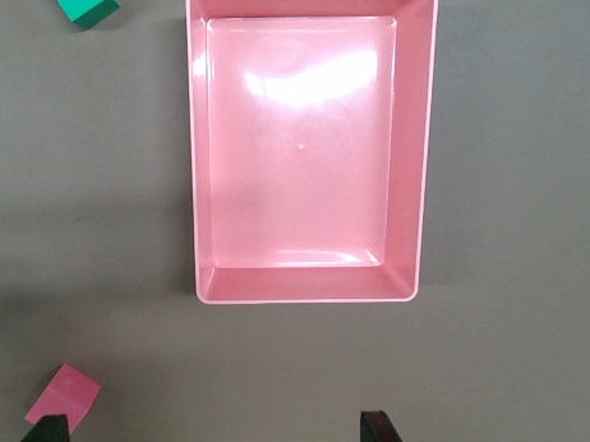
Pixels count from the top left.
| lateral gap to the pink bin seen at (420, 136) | 0.192 m right. |
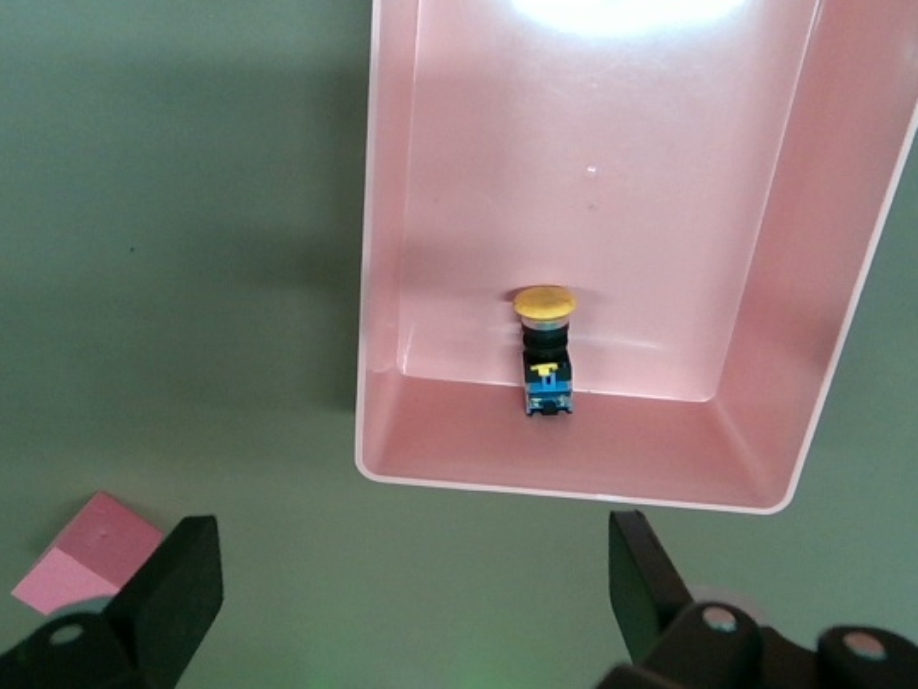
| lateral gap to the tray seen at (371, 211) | 0.028 m left. |
